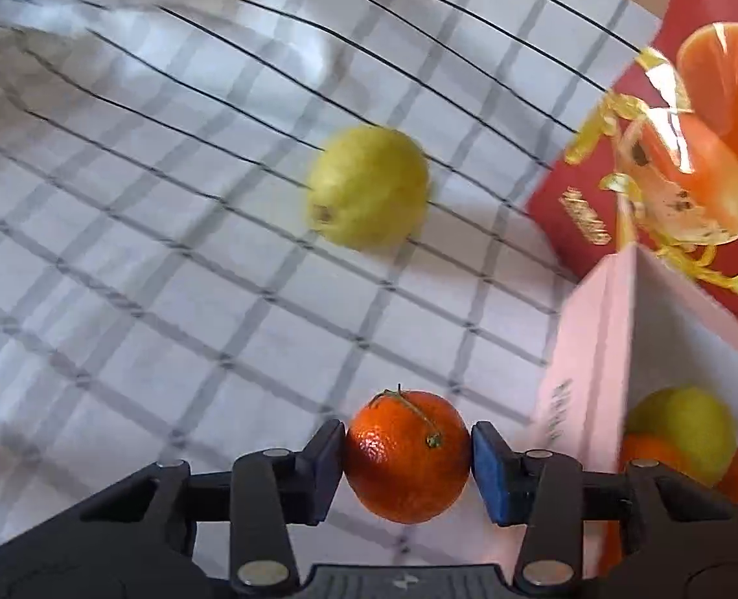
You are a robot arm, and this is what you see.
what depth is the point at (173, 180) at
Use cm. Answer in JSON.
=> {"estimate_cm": 24.2}
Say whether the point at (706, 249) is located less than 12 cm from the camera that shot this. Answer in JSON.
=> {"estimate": false}
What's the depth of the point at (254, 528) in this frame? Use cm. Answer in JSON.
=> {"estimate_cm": 6.6}
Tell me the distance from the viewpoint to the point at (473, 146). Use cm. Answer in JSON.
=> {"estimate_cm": 29.2}
